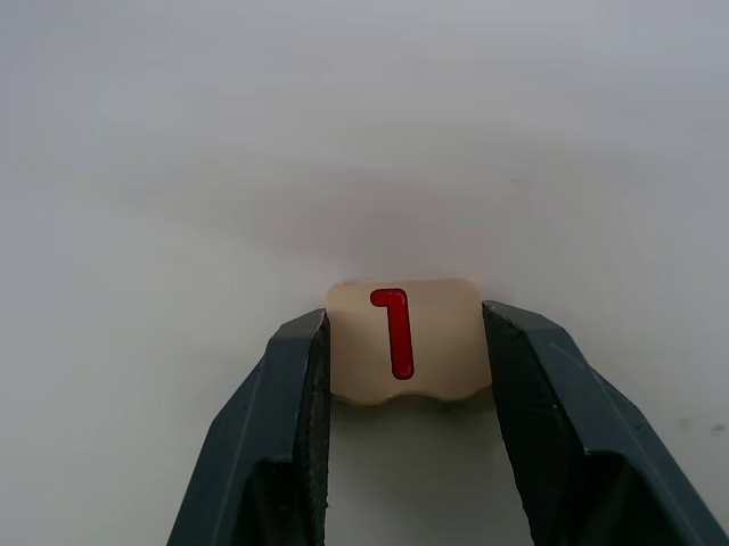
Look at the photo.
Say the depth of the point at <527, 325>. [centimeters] I'd estimate 7.8 cm.
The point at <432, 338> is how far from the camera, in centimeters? Close to 9.7 cm.
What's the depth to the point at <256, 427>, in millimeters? The depth is 61 mm.
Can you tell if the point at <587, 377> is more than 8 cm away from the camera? no
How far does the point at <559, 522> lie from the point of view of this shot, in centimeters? I'd estimate 6.4 cm.
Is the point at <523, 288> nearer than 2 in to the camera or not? no
